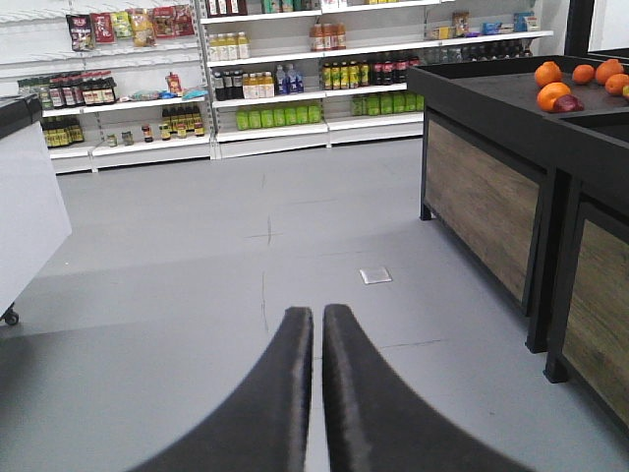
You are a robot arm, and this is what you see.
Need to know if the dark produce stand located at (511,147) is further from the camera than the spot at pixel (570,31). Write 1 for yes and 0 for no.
0
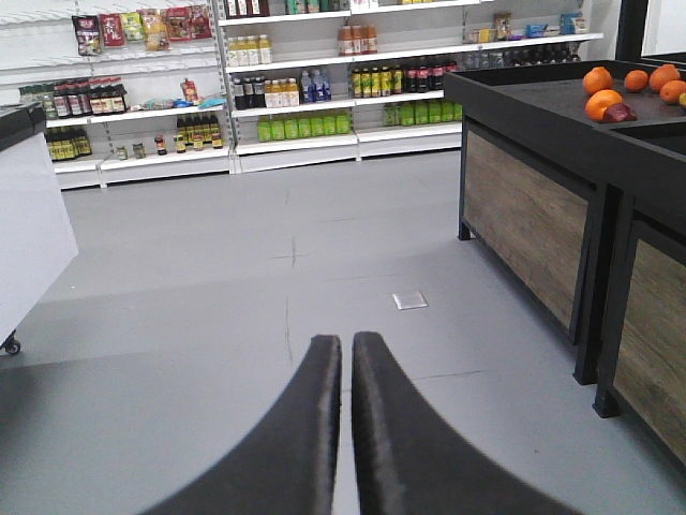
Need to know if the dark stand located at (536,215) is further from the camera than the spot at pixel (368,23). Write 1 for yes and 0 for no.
0
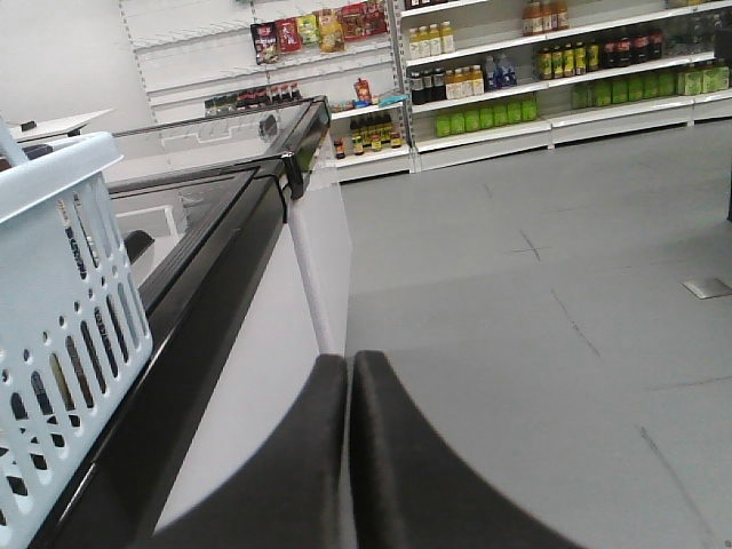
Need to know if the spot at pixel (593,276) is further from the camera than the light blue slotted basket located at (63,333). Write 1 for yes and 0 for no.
1
